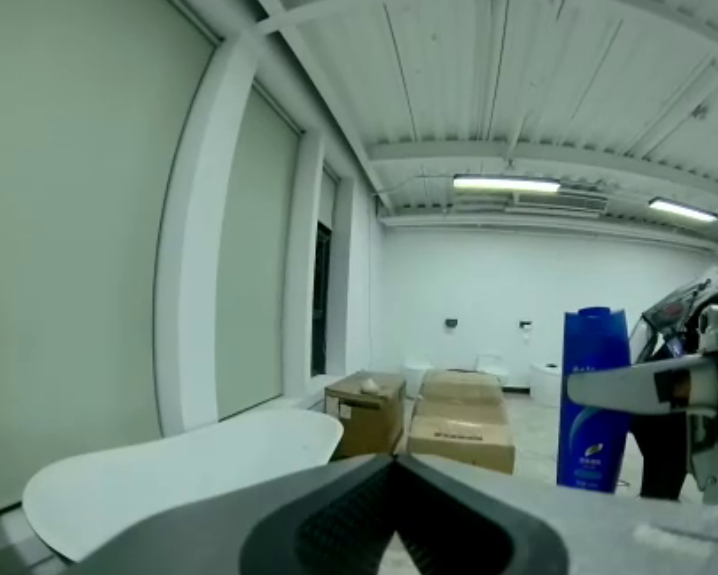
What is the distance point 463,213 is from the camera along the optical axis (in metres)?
3.391

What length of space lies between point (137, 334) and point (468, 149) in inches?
112.85

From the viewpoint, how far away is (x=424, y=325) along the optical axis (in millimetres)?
3712

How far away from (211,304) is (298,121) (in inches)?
64.33

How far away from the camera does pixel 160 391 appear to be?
988 mm

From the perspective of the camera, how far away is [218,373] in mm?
1329

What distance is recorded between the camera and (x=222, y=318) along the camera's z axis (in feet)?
4.568

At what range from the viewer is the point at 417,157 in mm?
2520

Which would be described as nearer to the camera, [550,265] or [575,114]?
[575,114]

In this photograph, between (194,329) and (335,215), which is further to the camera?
(335,215)

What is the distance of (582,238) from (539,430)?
2.918m

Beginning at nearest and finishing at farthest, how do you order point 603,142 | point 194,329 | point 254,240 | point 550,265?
point 194,329
point 254,240
point 603,142
point 550,265

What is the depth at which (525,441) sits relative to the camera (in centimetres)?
185.4

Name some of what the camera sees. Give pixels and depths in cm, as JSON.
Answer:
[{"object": "bottle", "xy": [593, 448], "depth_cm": 13.4}]

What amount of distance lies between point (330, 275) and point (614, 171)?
3084mm

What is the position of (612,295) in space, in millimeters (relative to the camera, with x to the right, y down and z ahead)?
(3693, 1, 2965)

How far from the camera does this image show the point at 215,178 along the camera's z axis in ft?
3.854

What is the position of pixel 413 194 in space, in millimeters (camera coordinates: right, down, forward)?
(750, -1322, 3667)
